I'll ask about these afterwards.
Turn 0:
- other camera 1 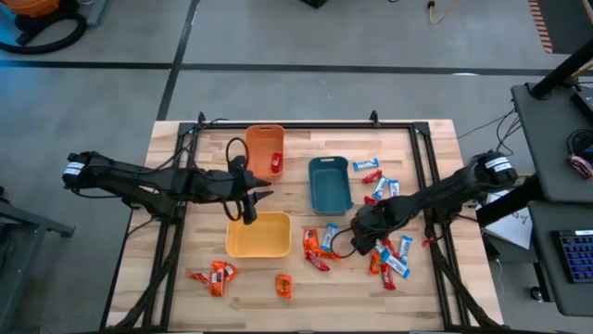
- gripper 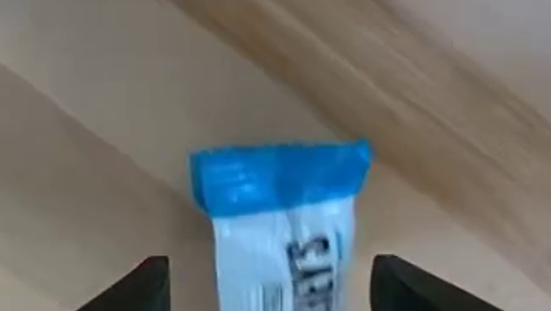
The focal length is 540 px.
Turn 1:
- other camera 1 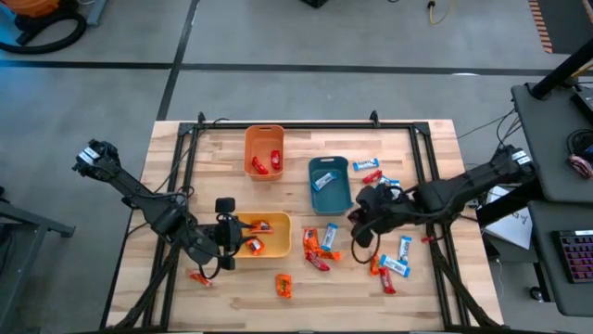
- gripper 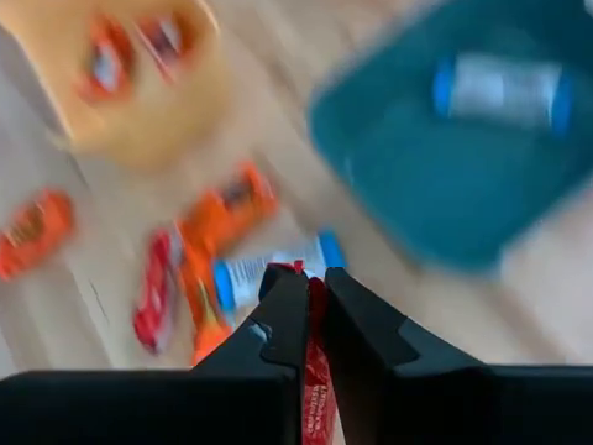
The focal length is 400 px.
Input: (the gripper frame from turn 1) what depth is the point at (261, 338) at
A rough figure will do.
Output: 0.07 m.
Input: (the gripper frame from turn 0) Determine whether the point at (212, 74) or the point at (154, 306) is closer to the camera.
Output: The point at (154, 306).
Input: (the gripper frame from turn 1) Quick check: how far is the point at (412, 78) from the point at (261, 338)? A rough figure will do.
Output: 0.27 m.
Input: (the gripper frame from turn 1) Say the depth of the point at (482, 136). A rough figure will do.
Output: 0.29 m.
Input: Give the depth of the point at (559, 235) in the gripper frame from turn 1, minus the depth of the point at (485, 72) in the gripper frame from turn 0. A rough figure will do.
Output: 0.17 m.
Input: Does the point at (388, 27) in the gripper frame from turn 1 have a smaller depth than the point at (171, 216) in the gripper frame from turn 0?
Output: Nope.
